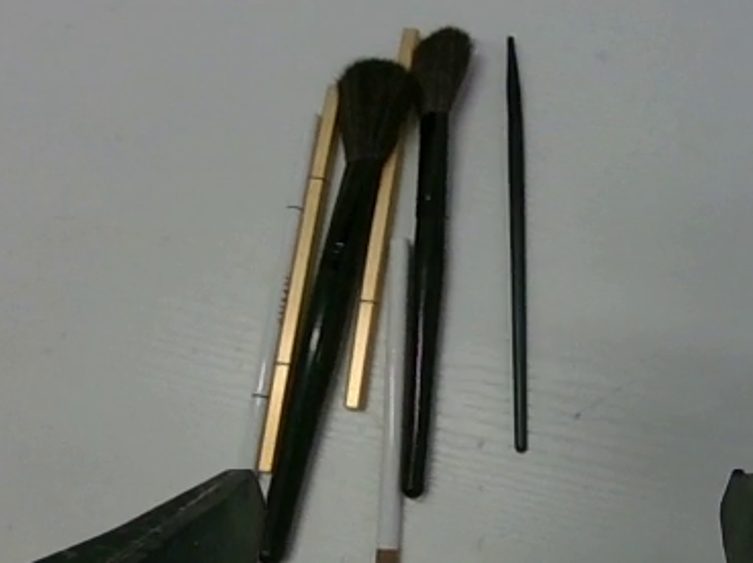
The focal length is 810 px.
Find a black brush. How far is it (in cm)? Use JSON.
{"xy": [441, 62], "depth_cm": 29.9}
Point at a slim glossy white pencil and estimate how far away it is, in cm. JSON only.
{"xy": [400, 251], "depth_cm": 29.8}
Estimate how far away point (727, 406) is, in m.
0.28
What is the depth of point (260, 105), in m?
0.32
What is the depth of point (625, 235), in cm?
29.5
